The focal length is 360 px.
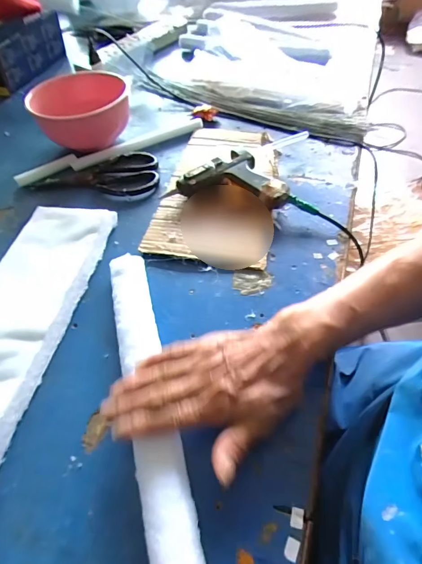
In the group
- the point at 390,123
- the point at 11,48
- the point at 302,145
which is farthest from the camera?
the point at 390,123

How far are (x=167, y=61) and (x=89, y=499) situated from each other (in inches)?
31.46

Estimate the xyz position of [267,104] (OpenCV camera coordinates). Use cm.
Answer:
(9.7, -30.6, 61.8)

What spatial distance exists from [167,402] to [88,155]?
0.415 meters

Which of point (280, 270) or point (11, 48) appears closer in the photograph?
point (280, 270)

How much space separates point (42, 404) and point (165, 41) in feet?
2.825

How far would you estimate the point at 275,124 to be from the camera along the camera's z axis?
1.938 feet

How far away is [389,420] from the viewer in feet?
0.760

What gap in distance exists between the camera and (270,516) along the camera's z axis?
0.254m

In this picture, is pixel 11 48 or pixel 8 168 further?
pixel 11 48

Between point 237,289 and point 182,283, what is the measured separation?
0.061 meters

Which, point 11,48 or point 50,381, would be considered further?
point 11,48

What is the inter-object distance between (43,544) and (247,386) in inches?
7.10

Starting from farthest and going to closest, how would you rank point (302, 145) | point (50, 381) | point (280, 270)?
1. point (302, 145)
2. point (280, 270)
3. point (50, 381)

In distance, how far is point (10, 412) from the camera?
29.5cm

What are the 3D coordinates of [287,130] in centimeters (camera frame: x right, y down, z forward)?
(12.3, -24.1, 57.1)

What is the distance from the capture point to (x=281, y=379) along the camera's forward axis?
0.277 metres

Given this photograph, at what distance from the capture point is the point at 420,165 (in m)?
1.576

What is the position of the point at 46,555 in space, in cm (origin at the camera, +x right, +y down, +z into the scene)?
(-11.4, 18.8, 24.8)

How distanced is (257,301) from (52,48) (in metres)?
0.767

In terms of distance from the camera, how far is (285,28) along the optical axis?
32.04 inches

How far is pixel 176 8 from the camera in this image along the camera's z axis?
98.2 cm

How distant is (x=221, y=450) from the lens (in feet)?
0.829
